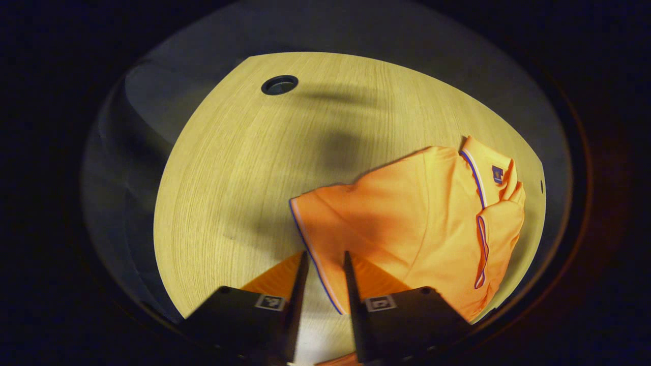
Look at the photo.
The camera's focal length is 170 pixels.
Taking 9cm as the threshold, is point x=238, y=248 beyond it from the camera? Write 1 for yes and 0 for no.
1

